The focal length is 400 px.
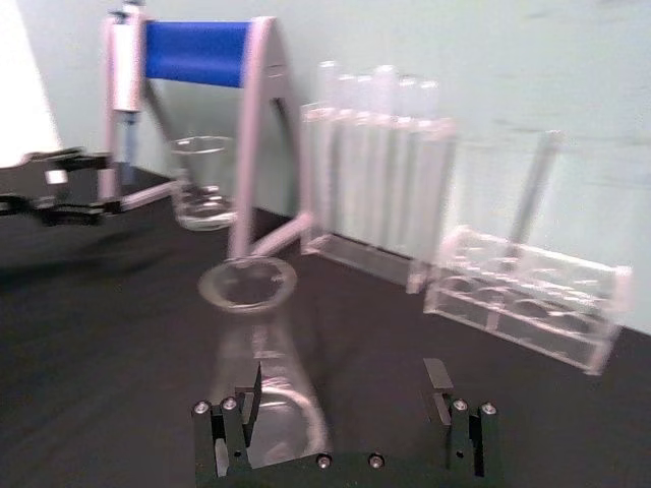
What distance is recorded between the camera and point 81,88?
2.735ft

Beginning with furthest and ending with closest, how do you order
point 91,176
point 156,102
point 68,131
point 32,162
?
1. point 68,131
2. point 91,176
3. point 156,102
4. point 32,162

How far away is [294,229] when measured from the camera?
0.546 metres

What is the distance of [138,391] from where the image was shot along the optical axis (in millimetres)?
321

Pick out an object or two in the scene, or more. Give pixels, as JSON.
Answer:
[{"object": "flask", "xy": [259, 352]}]

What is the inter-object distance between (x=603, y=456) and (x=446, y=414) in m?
0.228

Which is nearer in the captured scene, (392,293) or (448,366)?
(448,366)

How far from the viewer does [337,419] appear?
302 mm

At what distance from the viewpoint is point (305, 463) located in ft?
0.348

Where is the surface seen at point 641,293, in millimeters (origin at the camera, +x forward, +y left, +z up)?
(379, -304, -47)

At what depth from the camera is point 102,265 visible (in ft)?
1.588

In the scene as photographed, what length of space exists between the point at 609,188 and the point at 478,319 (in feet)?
0.553

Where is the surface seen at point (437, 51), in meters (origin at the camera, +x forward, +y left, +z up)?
(0.398, -0.115, 0.193)

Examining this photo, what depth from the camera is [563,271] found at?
40.5 cm

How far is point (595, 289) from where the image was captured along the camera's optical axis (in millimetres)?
393

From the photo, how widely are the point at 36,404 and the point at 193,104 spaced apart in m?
0.490

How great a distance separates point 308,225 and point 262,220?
0.413 ft

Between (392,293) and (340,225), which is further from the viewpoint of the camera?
(340,225)
